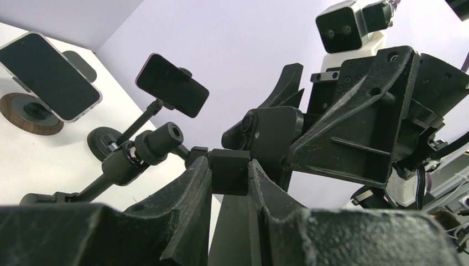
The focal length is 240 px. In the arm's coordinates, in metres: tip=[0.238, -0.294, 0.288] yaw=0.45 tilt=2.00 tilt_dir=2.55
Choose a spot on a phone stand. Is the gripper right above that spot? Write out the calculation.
Phone stand: pixel (23, 110)
Where the gripper would land: (230, 162)
Gap right in the picture ≈ -0.243 m
Gap up in the picture ≈ 0.246 m
Picture right, in the arm's axes = (cos(yaw), sin(yaw)) = (cos(0.45), sin(0.45)) = (0.900, 0.435)
Picture up, in the arm's axes = (-sin(yaw), cos(yaw)) = (-0.435, 0.900)
Move = gap right × picture right + gap up × picture up = -0.243 × (0.900, 0.435) + 0.246 × (-0.435, 0.900) = (-0.326, 0.116) m
Target = tip + move = (0.238, -0.294) + (-0.326, 0.116) = (-0.088, -0.178) m
Length of the move = √((-0.326)² + 0.116²) = 0.346 m
Lined up (within 0.02 m)? 0.346 ≥ 0.02, so no
